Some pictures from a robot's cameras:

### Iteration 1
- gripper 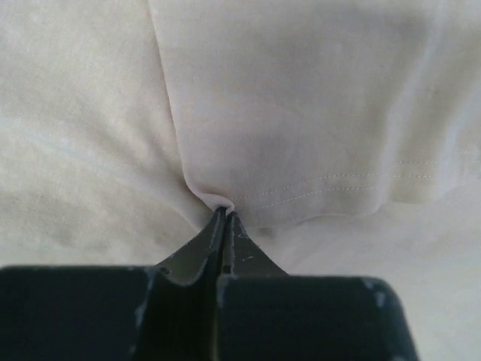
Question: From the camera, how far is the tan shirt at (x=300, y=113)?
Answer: Depth: 13 centimeters.

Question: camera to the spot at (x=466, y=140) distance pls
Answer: It's 15 centimeters away.

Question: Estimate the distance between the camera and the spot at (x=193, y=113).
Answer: About 13 centimeters from the camera.

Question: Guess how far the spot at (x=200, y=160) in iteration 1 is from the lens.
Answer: 14 centimeters from the camera.

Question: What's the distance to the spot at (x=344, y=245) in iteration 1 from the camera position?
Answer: Roughly 18 centimeters.


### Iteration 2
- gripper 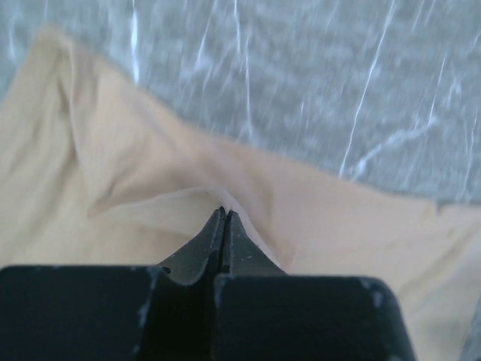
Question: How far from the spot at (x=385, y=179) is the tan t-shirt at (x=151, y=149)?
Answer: My estimate is 29 centimeters.

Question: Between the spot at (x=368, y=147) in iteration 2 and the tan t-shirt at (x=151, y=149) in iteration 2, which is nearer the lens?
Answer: The tan t-shirt at (x=151, y=149) in iteration 2 is in front.

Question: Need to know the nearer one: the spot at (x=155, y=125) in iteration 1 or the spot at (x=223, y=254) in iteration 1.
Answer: The spot at (x=223, y=254) in iteration 1 is nearer the lens.

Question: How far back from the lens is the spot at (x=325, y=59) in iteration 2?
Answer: Close to 33 centimeters.

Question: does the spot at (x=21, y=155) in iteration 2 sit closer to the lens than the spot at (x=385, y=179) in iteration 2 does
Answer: Yes.

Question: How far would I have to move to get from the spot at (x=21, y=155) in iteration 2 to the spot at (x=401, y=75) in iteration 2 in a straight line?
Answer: Straight line: 42 centimeters.

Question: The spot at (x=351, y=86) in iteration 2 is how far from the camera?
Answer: About 35 centimeters.

